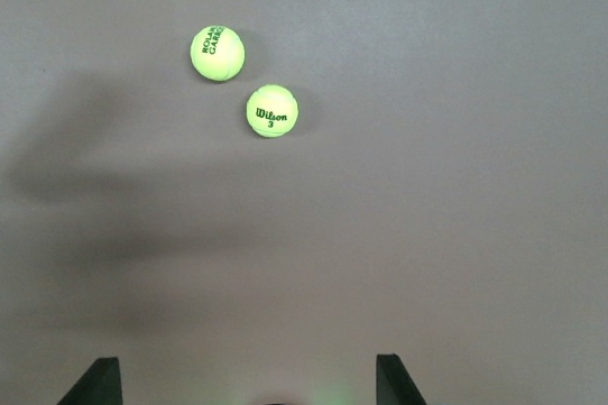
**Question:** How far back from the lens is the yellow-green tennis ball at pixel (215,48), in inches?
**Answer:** 20.6 inches

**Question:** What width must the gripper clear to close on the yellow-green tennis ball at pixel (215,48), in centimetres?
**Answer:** 6.5 centimetres

